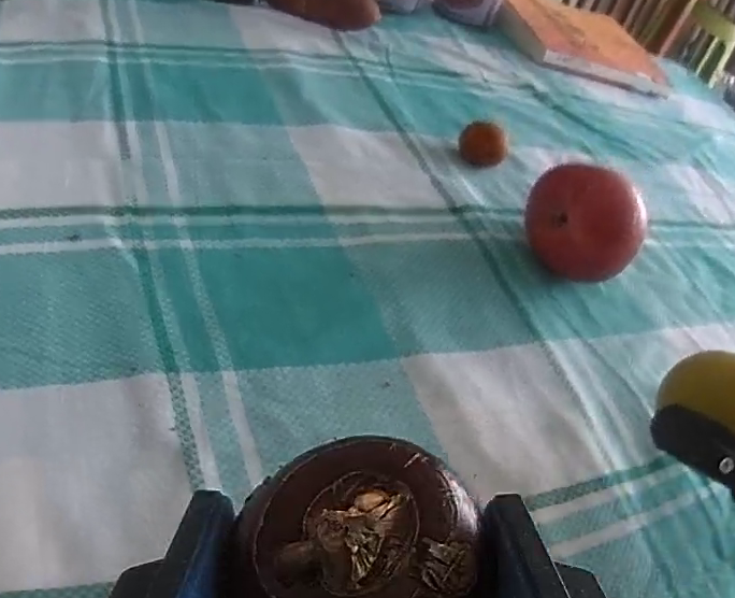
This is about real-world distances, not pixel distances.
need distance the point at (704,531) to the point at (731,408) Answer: Around 3.2 inches, point to point.
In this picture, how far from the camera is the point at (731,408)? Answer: Depth: 9.0 inches.
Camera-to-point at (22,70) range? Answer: I'd say 13.8 inches.
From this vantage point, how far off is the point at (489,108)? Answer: Close to 19.8 inches.
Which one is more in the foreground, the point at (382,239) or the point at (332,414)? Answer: the point at (332,414)
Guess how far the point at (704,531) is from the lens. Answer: 10.7 inches.
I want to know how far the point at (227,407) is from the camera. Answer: About 9.5 inches.
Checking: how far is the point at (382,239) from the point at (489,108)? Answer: The distance is about 8.7 inches.
